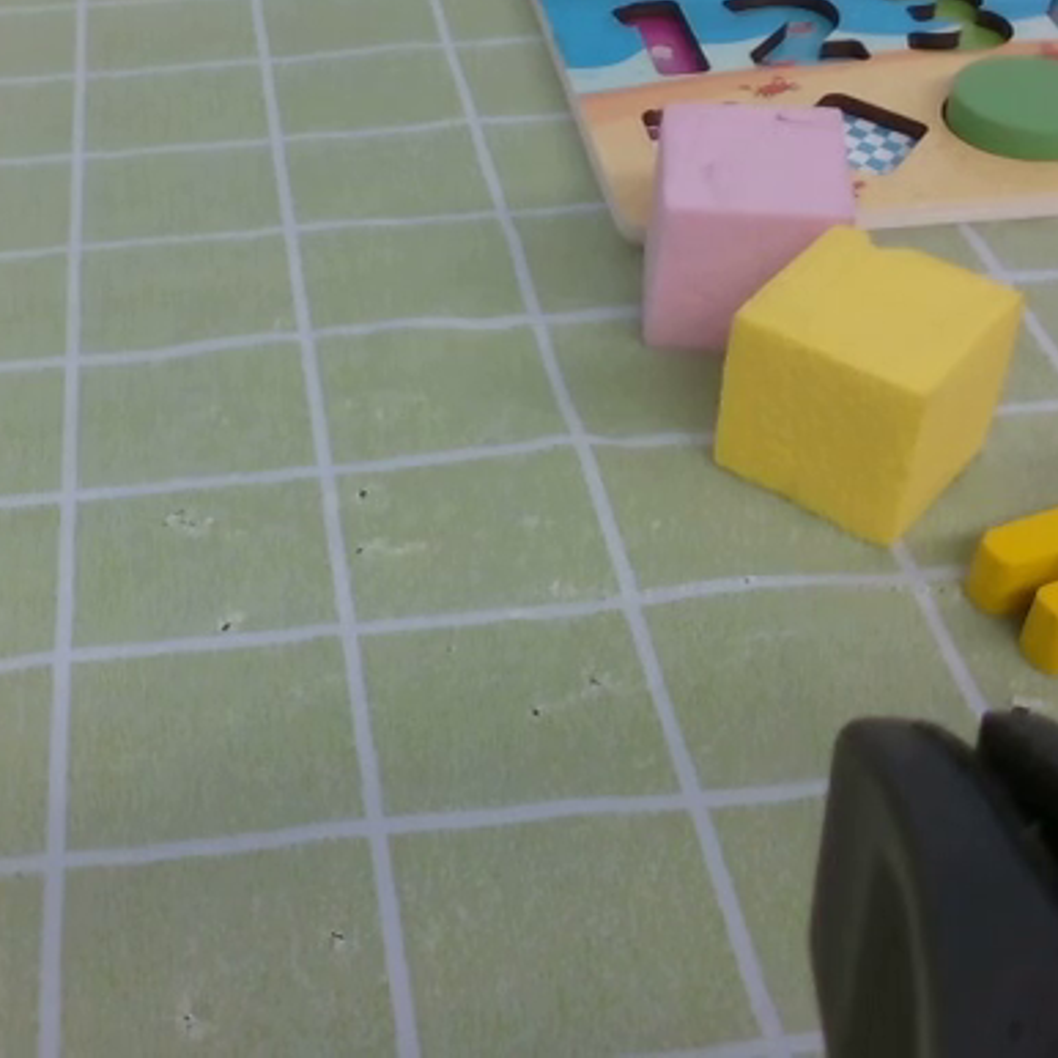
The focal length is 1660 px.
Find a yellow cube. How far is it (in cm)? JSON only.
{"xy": [870, 357], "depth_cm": 28.8}
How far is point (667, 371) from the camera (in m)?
0.34
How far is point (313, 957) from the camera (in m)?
0.24
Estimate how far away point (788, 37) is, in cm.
44.3
